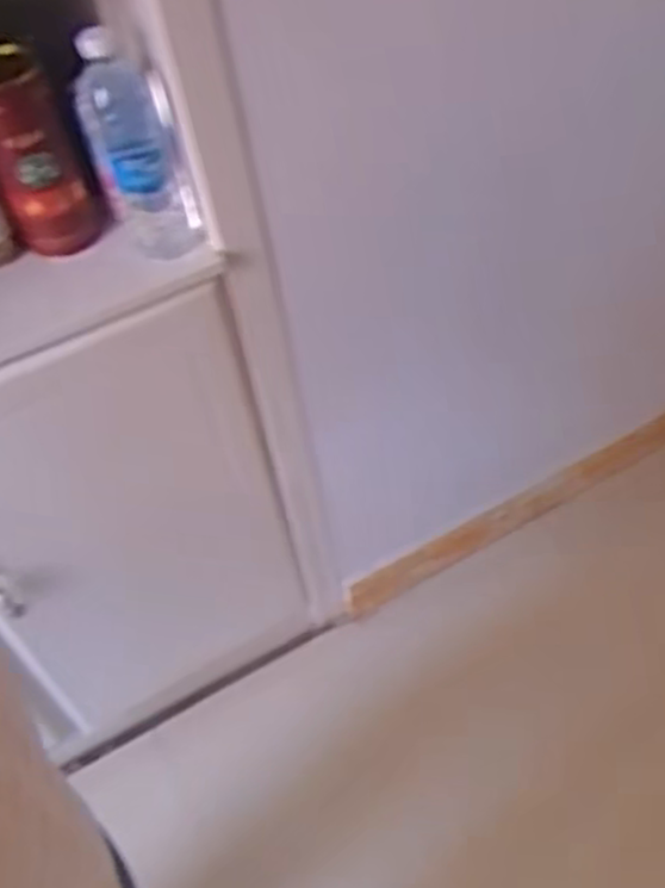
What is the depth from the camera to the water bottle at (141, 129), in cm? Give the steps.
Edge pixels: (90, 25), (176, 258)
Actual size across the line of sight ≈ 24.9 cm
Apparent size = √((176 - 90)² + (258 - 25)²) = 248 px
Focal length ≈ 900 px
Distance from the camera = focal length · actual size / apparent size = 900 · 24.9 / 248 = 90.4 cm
